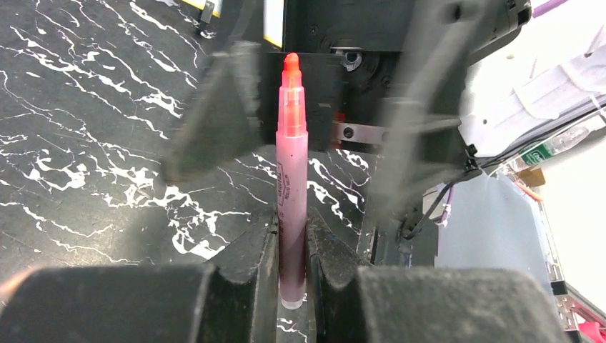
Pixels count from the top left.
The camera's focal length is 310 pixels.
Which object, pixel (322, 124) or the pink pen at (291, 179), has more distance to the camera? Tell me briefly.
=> Probably pixel (322, 124).
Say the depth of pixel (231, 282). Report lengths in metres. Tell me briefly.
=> About 0.042 metres.
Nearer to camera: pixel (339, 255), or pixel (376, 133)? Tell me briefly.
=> Pixel (339, 255).
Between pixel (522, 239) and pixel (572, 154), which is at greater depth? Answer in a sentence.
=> It would be pixel (572, 154).
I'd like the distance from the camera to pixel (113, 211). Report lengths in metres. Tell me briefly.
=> Roughly 0.280 metres from the viewpoint.
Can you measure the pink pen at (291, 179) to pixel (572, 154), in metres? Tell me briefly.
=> 3.148 metres or so.
